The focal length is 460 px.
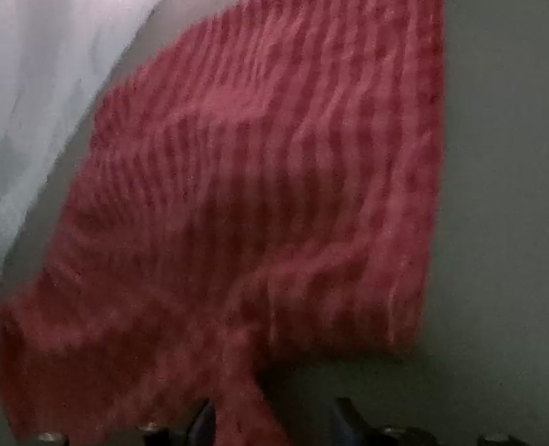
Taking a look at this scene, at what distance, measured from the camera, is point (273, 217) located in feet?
0.757

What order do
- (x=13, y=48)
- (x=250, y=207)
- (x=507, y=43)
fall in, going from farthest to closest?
(x=13, y=48)
(x=250, y=207)
(x=507, y=43)

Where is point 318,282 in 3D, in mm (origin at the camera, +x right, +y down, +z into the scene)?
(19, 25, 195)

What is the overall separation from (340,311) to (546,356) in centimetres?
8.5

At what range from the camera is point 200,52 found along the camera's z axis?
1.213ft

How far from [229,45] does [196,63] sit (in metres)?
0.037

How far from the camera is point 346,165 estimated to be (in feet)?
0.706

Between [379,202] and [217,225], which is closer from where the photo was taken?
[379,202]

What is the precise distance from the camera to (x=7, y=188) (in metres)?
0.558

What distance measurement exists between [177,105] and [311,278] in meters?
0.221

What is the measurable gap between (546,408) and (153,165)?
0.291 meters

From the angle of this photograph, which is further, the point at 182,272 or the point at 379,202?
the point at 182,272

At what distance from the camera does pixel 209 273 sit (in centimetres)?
24.9

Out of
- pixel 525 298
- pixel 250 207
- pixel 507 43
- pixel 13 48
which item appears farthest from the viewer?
pixel 13 48

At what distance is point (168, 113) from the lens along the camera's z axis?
14.02 inches

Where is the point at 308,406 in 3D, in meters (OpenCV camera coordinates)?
(0.015, 0.081, 0.193)

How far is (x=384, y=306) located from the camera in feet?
0.576

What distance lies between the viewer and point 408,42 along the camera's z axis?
224 millimetres

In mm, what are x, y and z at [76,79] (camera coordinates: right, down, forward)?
(-261, -200, 556)

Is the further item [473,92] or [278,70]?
[278,70]

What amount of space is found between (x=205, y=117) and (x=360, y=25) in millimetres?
120

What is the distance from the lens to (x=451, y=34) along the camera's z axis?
214mm

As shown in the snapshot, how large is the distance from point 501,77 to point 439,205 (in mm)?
70
